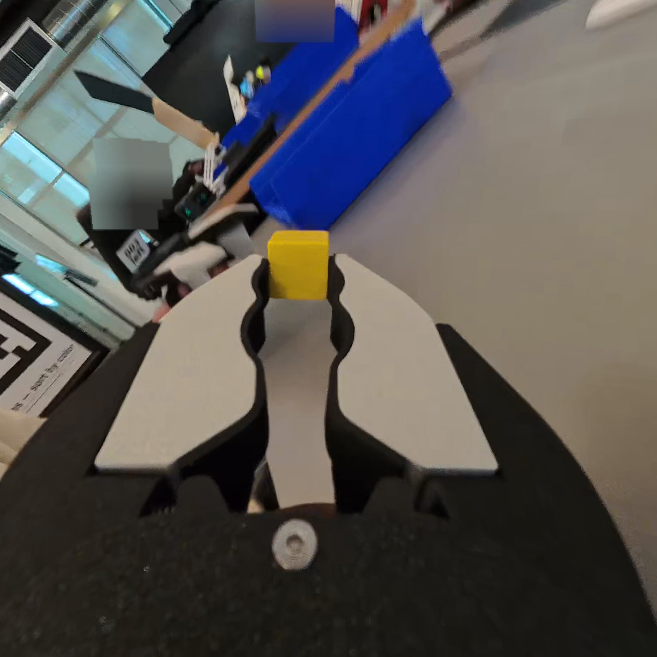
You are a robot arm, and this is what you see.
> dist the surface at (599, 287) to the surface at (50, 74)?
Around 517.8 centimetres.
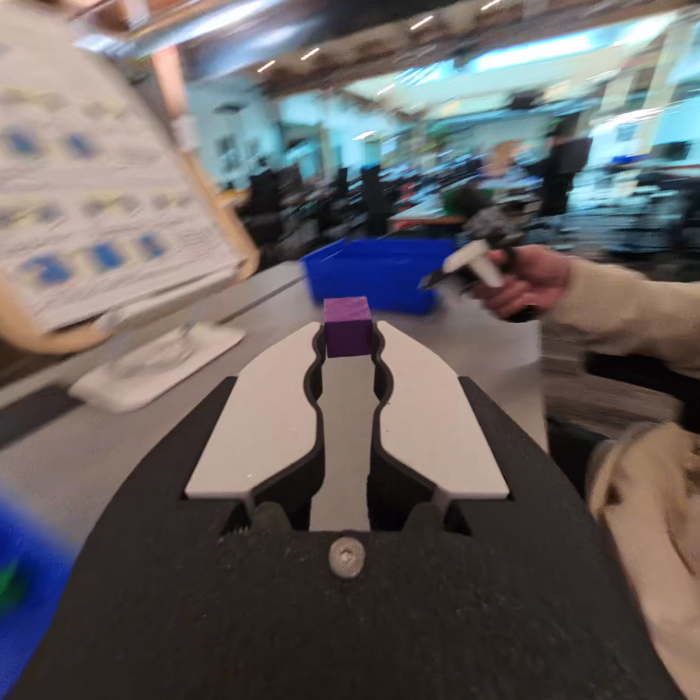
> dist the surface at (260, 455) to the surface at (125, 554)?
Around 2.8 centimetres.
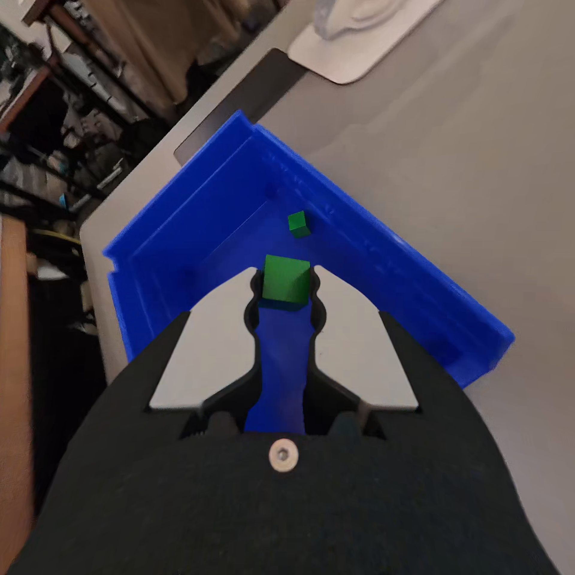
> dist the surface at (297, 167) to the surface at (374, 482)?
Around 20.6 centimetres.
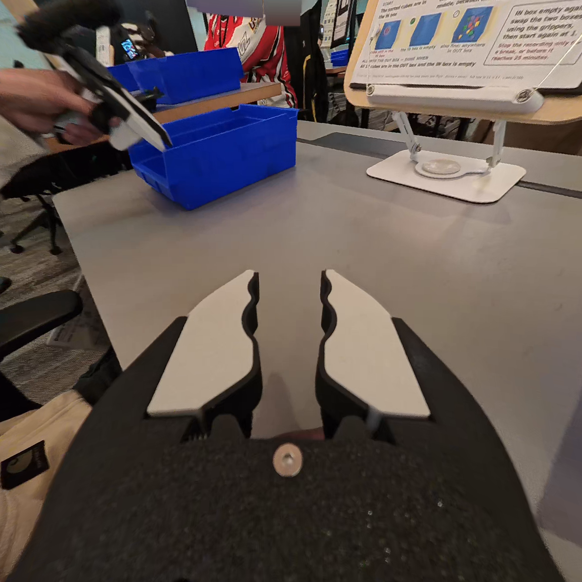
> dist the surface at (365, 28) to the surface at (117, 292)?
Around 53.2 centimetres.
